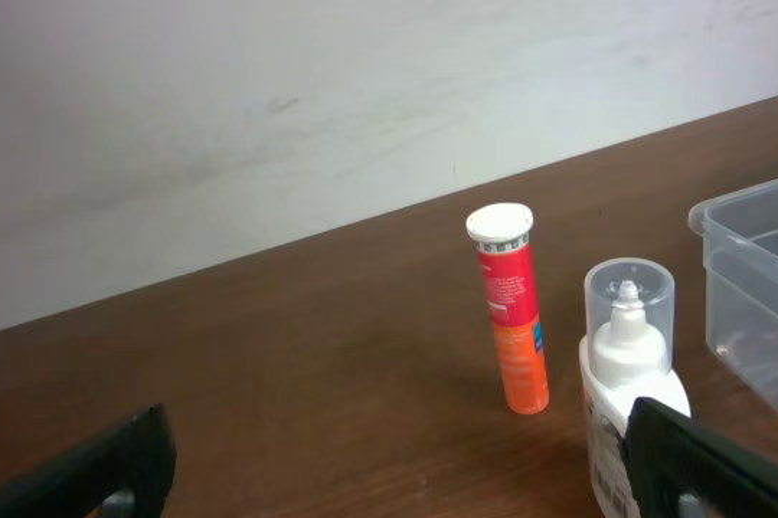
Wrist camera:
Moving the white bottle over to the white cap near (499, 222) requires a horizontal shift in the frame to the left.
Vertical direction in the photo, the white cap near (499, 222) to the white bottle: down.
